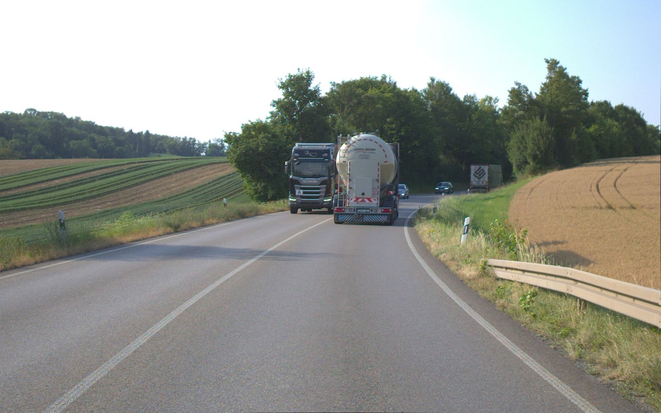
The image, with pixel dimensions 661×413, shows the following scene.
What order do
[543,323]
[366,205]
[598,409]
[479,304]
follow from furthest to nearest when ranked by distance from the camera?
1. [366,205]
2. [479,304]
3. [543,323]
4. [598,409]

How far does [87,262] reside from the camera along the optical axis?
2380 centimetres

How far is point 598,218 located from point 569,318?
56.6 m

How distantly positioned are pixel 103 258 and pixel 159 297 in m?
8.75

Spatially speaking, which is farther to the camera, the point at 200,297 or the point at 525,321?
the point at 200,297

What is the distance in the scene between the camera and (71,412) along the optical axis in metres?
8.01

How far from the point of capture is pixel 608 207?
76.3 meters

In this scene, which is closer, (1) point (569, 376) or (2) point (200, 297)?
(1) point (569, 376)

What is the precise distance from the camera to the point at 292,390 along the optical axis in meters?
8.96

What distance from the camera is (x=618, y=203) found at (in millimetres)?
79539

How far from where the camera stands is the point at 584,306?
14.1 m

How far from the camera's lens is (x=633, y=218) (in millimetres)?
67765

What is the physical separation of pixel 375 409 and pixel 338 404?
32 centimetres

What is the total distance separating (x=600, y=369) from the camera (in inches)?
407

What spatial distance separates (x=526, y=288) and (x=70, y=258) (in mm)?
11389

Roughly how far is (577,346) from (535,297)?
349cm

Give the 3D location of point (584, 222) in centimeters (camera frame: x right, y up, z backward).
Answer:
(1454, -112, -6688)

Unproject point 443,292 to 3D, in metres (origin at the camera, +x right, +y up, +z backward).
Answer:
(1.75, -1.36, -17.93)

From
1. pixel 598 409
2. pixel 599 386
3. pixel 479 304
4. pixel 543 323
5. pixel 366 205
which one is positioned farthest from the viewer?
pixel 366 205

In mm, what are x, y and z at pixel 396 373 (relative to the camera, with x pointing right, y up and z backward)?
(568, -1428, -9867)

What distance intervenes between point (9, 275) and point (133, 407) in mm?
12291

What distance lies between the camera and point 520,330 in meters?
13.3

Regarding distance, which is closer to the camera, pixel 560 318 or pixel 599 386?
pixel 599 386
